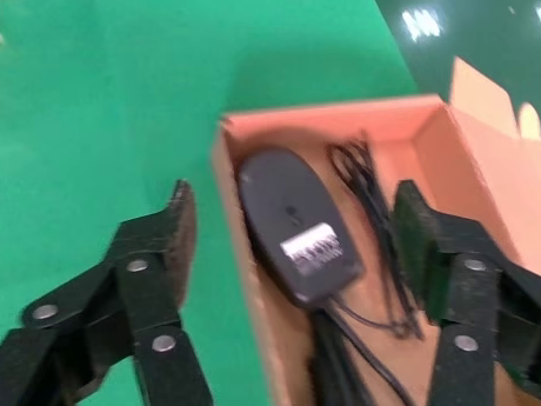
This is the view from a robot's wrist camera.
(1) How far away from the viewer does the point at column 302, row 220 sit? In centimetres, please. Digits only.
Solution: 33.2
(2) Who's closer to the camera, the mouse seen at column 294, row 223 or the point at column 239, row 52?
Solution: mouse seen at column 294, row 223
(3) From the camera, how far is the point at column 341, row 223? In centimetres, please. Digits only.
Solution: 33.9
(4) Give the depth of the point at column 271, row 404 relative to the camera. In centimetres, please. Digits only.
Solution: 31.7
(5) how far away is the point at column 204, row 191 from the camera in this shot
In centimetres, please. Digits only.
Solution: 36.5
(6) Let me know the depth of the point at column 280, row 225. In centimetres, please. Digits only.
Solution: 32.7
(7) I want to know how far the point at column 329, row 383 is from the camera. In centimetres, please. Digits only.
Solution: 32.0
